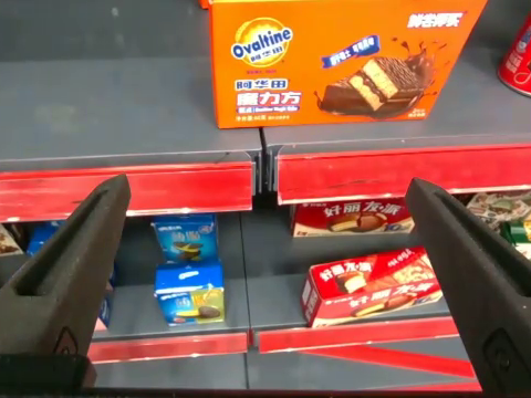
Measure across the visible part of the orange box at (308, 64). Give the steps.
Physical span ≈ 17.5 cm
Edge pixels: (211, 64), (454, 64)
Apparent span = 454 - 211 = 243 px
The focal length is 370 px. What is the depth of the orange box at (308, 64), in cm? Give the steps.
Distance = focal length × physical span / apparent span = 370 × 17.5 / 243 = 26.6 cm
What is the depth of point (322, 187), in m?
0.314
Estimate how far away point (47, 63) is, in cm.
35.4
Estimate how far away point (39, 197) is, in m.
0.277
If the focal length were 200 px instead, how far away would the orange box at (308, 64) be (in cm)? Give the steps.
Distance = focal length × physical span / apparent span = 200 × 17.5 / 243 = 14.4 cm
